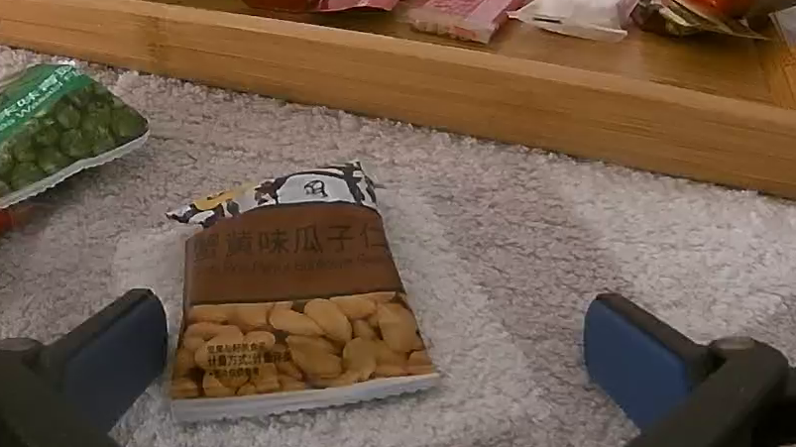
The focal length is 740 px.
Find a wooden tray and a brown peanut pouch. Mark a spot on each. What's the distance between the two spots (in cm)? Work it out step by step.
Wooden tray: at (760, 115), depth ≈ 18.9 cm
Brown peanut pouch: at (297, 312), depth ≈ 15.1 cm
Offset across the image ≈ 13.2 cm
Depth offset = 18.9 − 15.1 = 3.8 cm
Distance = √(offset across the image² + depth offset²) = √(13.2² + 3.8²) = 13.7 cm
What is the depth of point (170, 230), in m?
0.190
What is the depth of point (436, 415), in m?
0.141
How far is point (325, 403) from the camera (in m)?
0.143
